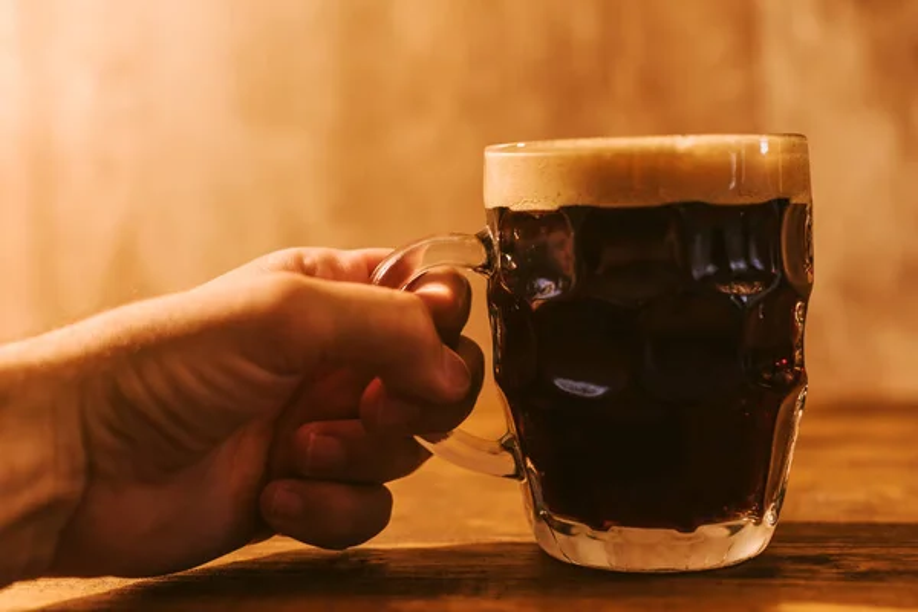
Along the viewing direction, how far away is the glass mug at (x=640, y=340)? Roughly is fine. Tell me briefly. About 492 millimetres from the camera.
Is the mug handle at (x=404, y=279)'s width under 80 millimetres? Yes.
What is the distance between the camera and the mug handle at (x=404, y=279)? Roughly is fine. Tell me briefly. Somewhere near 524 millimetres.
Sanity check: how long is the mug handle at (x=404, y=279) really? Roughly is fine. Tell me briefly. I'd put the mug handle at (x=404, y=279) at 70 millimetres.
